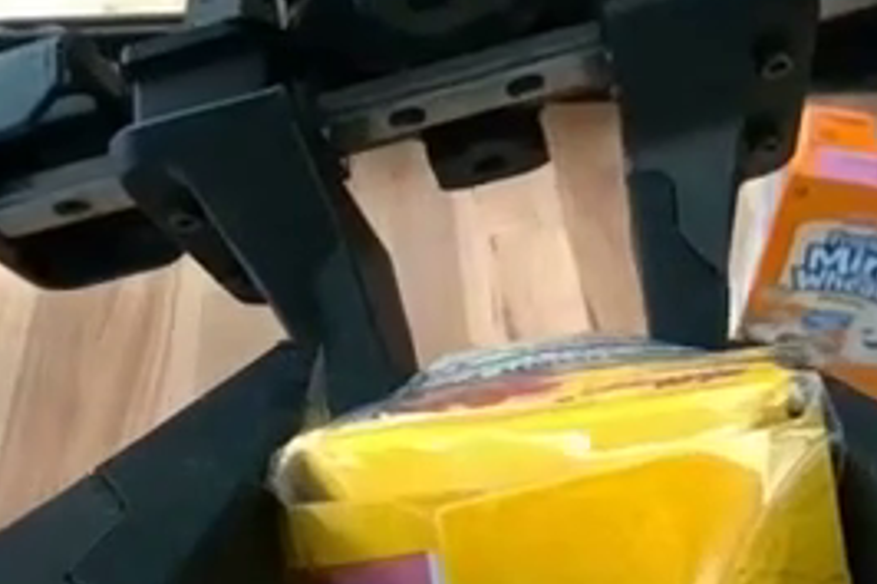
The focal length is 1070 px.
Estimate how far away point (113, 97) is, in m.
0.168
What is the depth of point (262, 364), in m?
0.098
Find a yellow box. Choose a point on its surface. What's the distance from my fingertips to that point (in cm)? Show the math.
Where the fingertips would meet: at (537, 393), depth: about 11.0 cm
Yellow box: at (568, 562), depth: about 7.5 cm
Ahead = object depth - fingertip depth = 7.5 - 11.0 = -3.5 cm
Right of the fingertips: about -0.1 cm
Down from the fingertips: about 0.6 cm
Distance = sqrt(ahead^2 + right^2 + down^2) = sqrt((-3.5)^2 + (-0.1)^2 + 0.6^2) = 3.6 cm
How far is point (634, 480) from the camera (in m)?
0.075
